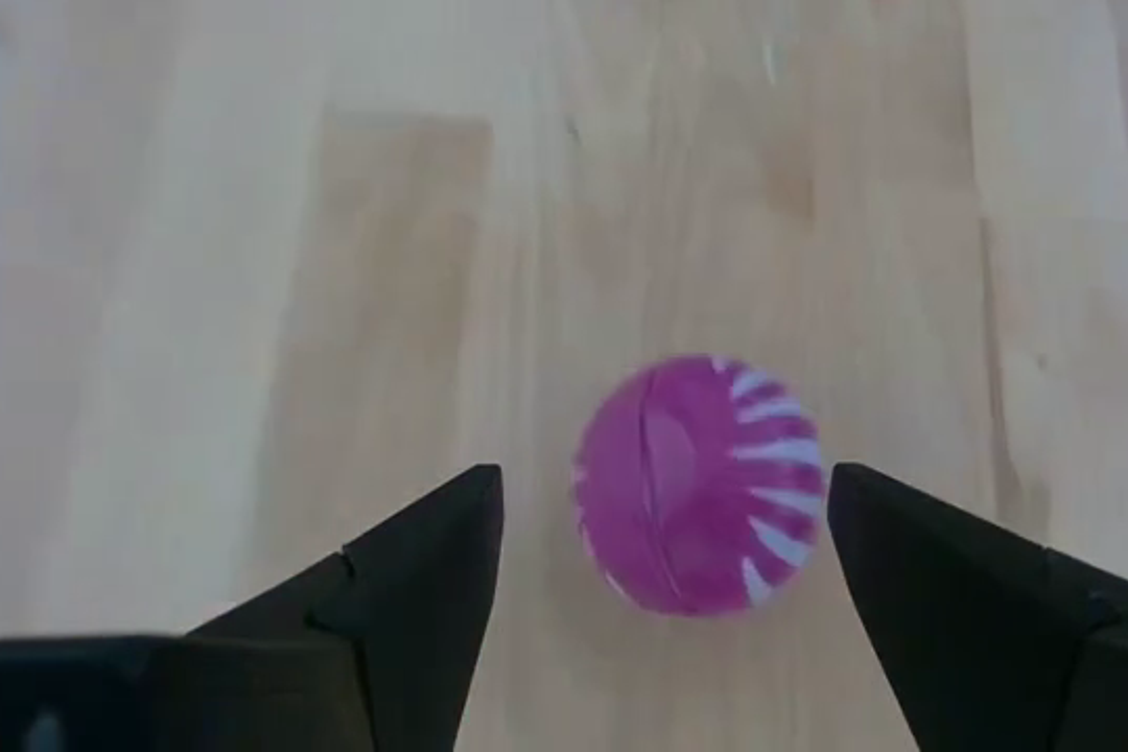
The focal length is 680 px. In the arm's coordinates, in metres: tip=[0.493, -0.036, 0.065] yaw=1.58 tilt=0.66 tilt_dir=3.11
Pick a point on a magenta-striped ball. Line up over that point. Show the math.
Magenta-striped ball: at (698, 485)
Where the gripper would land: (658, 516)
Error right in the image ≈ 0.008 m
Error up in the image ≈ 0.006 m
Image right, in the arm's axes = (cos(yaw), sin(yaw)) = (cos(1.58), sin(1.58)) = (-0.009, 1.000)
Image up, in the arm's axes = (-sin(yaw), cos(yaw)) = (-1.000, -0.009)
Move = error right × image right + error up × image up = 0.008 × (-0.009, 1.000) + 0.006 × (-1.000, -0.009) = (-0.006, 0.008) m
Goal = tip + move = (0.493, -0.036) + (-0.006, 0.008) = (0.487, -0.028) m
Length of the move = √((-0.006)² + 0.008²) = 0.010 m
Lined up to begin with (within 0.02 m)? 0.010 < 0.02, so yes
